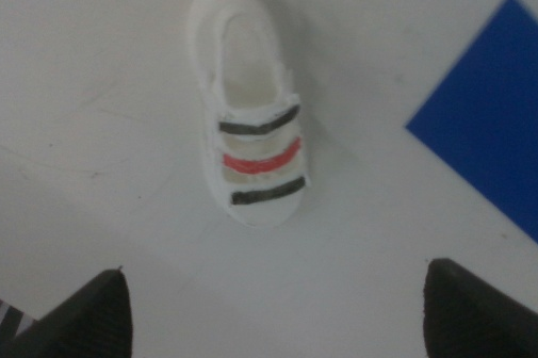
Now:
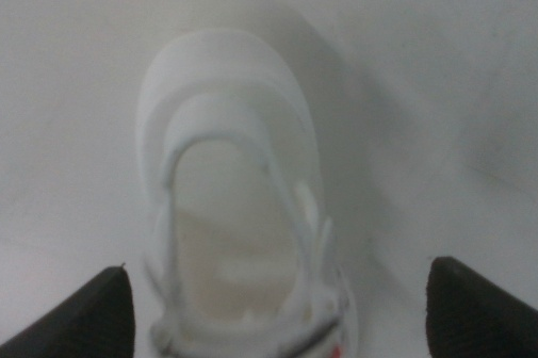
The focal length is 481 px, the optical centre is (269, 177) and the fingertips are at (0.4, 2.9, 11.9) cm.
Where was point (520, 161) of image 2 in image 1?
[381, 56]
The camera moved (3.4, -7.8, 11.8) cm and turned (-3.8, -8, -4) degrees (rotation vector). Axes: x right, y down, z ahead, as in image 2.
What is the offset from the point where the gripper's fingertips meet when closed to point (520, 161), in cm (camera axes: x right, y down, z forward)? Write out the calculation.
In image 1: (381, 56)
Lens distortion: small
Without the rotation = (381, 56) rotated by (3.8, 8, 4) degrees = (468, 26)
Shift in y = 26 - 161 = -135 px
Pixels from centre = 26 - 177 = -151 px
Depth = (focal length * move down - pixels from centre * move ahead) / shift = (481 * (-7.8) - (-151) * 11.8) / (-135) = (-3751.8 - (-1781.8)) / (-135) = -1970 / (-135) = 14.6 cm
Right of the camera = (x - centre x) * depth / focal length = (520 - 269) * 14.6 / 481 = 7.6 cm
Down from the camera = (y - centre y) * depth / focal length = (161 - 177) * 14.6 / 481 = -0.5 cm
Offset = (right, down, depth) - fingertips = (7.6, -0.5, 14.6) - (0.4, 2.9, 11.9) = (7.2, -3.4, 2.7) cm
If I closed now, would that point be between the fingertips? no
